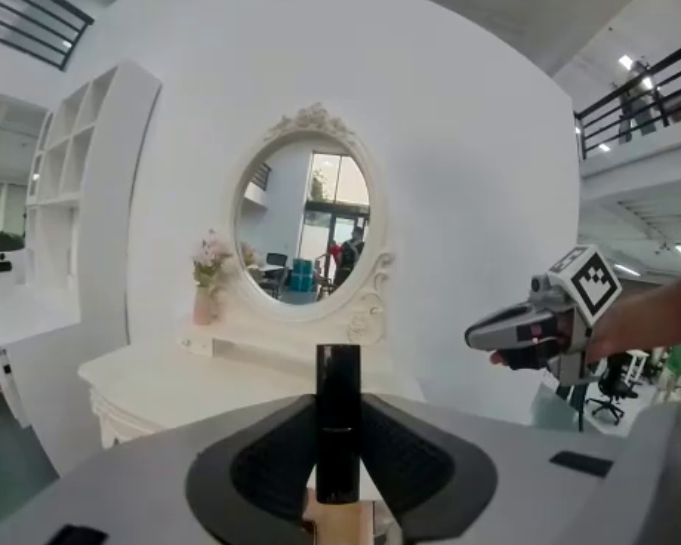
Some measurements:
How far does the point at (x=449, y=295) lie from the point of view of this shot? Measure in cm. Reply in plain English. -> Somewhere near 68.9 centimeters.
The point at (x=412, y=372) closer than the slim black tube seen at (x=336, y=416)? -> no
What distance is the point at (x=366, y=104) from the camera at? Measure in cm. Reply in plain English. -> 67.0 centimeters.
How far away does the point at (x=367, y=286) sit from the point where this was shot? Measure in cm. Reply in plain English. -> Around 67.8 centimeters.
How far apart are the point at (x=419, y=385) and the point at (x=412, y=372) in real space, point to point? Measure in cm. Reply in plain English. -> Around 6.4 centimeters, point to point.
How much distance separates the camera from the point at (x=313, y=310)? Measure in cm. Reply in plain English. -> I'd say 70.0 centimeters.
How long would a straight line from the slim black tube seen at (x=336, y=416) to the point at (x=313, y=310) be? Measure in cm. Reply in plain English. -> About 61.3 centimeters apart.
